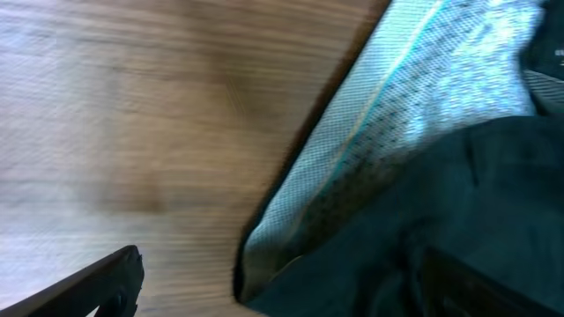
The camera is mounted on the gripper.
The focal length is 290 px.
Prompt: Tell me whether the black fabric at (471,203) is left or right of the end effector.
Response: Right

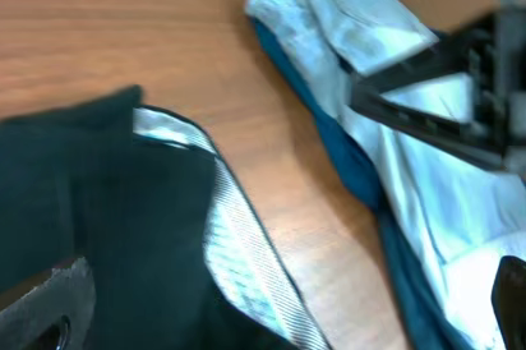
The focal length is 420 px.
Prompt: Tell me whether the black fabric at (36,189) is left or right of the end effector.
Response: Left

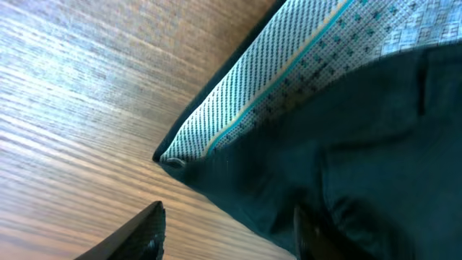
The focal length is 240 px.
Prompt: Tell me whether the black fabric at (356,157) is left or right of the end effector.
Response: Right

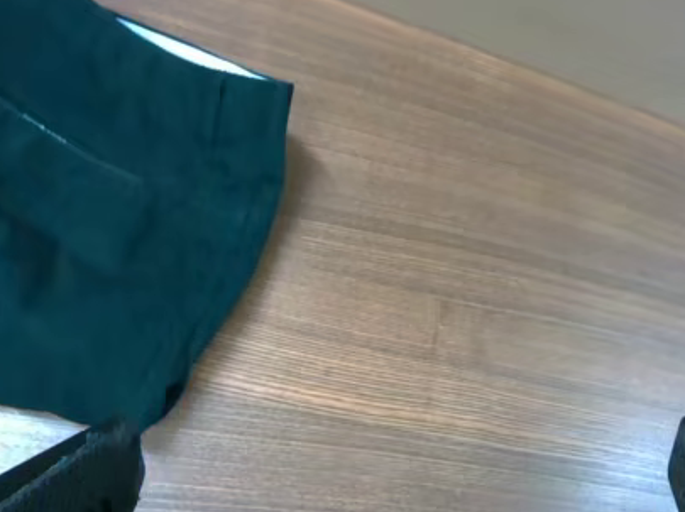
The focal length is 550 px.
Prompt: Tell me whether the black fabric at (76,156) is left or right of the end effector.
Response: Left

